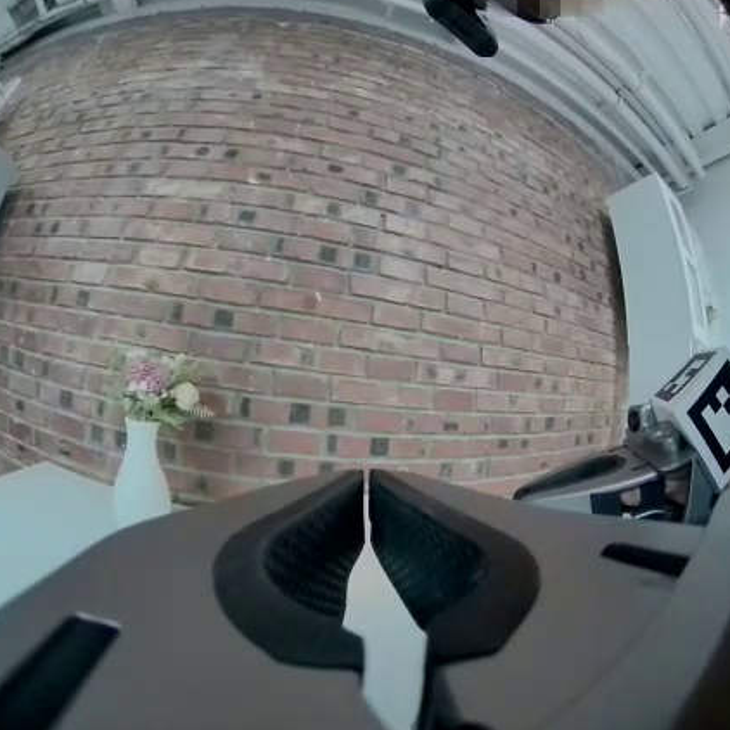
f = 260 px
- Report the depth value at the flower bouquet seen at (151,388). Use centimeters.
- around 32.4 cm
